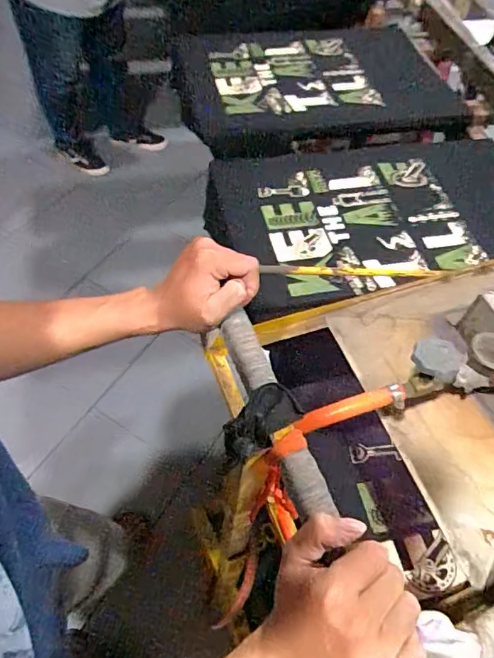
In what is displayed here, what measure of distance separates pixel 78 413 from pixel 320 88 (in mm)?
1285

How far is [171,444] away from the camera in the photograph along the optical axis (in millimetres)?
1676

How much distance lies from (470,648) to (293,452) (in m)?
0.180

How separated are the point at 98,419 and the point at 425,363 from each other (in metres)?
1.462

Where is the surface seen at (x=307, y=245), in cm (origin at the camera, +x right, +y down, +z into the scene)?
(10.0, -13.7, 78.8)

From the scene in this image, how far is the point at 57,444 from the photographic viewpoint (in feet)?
5.317

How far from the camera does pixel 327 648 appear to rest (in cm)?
28.8

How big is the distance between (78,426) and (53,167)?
4.019 ft

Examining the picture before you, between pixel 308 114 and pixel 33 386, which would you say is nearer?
pixel 308 114

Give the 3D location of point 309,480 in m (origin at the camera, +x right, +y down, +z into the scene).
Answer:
(0.048, 0.116, 0.367)

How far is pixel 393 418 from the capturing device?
553 mm

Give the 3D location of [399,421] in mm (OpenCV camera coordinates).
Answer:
(174, 106, 548)

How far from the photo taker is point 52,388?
1708mm

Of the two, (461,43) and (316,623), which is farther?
(461,43)

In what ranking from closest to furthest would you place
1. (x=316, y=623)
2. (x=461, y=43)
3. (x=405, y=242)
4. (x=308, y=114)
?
(x=316, y=623)
(x=405, y=242)
(x=308, y=114)
(x=461, y=43)

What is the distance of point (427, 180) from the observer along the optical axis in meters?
0.893

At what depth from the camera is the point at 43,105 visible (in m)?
2.009

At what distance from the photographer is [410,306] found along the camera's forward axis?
24.76 inches

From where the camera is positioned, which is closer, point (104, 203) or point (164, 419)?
point (164, 419)

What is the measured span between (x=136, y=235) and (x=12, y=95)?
2.441ft

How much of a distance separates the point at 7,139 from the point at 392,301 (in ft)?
6.719

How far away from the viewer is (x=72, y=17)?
1.671 meters

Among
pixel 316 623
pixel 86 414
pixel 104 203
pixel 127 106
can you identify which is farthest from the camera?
pixel 104 203
